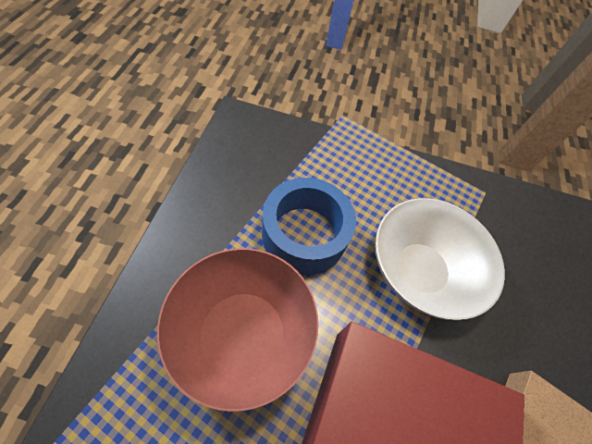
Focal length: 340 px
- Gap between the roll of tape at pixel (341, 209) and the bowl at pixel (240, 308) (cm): 1.7
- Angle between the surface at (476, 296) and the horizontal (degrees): 49
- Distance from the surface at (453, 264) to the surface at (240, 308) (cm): 26.3
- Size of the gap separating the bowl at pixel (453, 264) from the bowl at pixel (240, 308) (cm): 8.7
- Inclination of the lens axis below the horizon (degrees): 60
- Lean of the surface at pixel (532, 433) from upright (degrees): 90
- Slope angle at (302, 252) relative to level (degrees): 1
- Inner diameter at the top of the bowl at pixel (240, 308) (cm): 13.7
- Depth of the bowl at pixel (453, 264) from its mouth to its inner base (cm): 4.4
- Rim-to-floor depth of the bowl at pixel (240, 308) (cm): 6.1
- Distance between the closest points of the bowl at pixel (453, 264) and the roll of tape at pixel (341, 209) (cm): 2.5
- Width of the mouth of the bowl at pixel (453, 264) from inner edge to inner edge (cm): 14.2
